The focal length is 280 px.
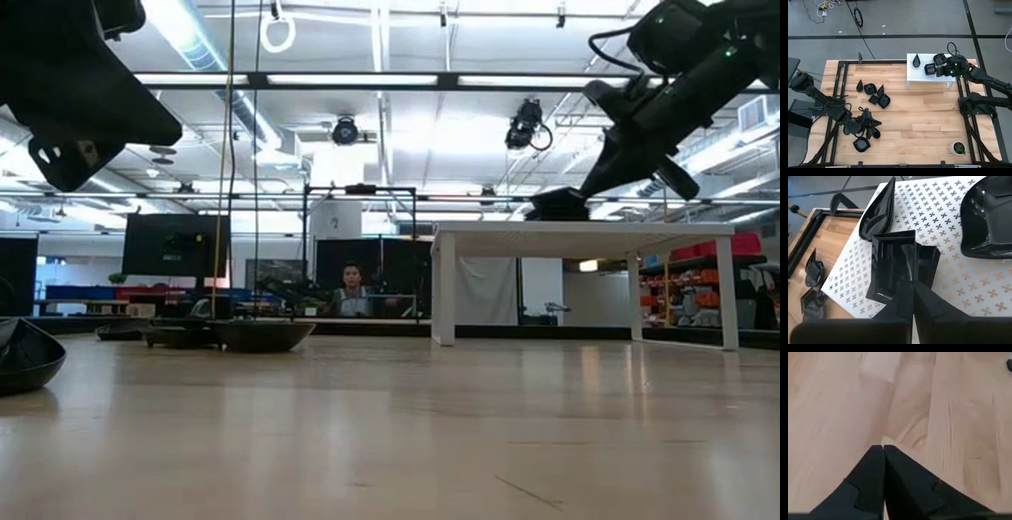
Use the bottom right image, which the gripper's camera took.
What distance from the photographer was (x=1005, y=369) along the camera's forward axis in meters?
0.480

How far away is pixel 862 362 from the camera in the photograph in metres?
0.327

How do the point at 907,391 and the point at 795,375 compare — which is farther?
the point at 907,391

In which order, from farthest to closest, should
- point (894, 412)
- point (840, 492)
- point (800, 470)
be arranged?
point (894, 412) > point (800, 470) > point (840, 492)

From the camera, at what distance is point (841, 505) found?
0.204 feet

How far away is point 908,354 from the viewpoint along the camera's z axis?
0.380 m

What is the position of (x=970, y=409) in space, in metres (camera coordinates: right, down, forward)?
(0.089, -0.035, 0.372)

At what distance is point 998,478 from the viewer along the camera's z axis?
0.323m

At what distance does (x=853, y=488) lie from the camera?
0.071m

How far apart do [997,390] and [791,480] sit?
330 mm

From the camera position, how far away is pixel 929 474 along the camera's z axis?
0.083 metres

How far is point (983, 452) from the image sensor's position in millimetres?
336

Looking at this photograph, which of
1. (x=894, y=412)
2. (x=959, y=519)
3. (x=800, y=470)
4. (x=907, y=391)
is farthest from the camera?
(x=907, y=391)

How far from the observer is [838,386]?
0.941ft

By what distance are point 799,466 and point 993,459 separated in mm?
219

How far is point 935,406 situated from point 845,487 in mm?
282

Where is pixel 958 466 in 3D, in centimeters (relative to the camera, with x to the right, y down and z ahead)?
(5.9, 3.1, 30.4)

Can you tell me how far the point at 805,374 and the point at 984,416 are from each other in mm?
232

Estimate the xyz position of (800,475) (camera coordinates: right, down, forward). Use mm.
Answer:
(-79, 32, 217)

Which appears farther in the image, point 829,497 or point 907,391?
point 907,391

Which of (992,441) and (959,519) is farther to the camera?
(992,441)

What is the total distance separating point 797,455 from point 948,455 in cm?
15.8

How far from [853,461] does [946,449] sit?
4.32 inches
